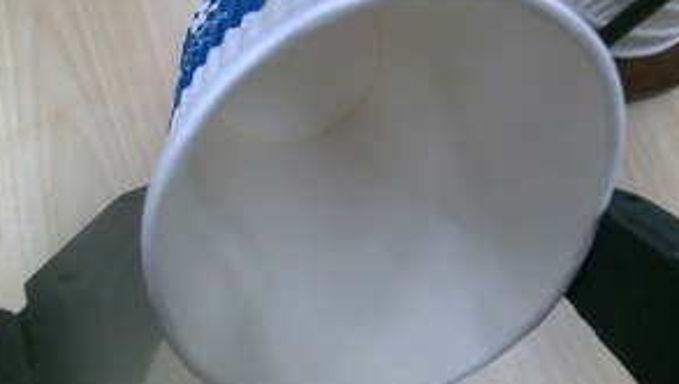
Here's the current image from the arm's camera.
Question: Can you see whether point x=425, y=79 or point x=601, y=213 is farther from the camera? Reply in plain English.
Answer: Between point x=425, y=79 and point x=601, y=213, the object deeper in the scene is point x=425, y=79.

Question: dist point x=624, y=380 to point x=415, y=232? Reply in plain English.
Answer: In the real scene, point x=624, y=380 and point x=415, y=232 are separated by 112 millimetres, point to point.

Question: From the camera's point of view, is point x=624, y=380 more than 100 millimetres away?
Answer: Yes.

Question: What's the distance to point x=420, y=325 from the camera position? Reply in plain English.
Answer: Along the camera's viewing axis, point x=420, y=325 is 98 millimetres out.

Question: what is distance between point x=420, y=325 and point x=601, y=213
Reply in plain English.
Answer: Point x=420, y=325 and point x=601, y=213 are 38 millimetres apart.

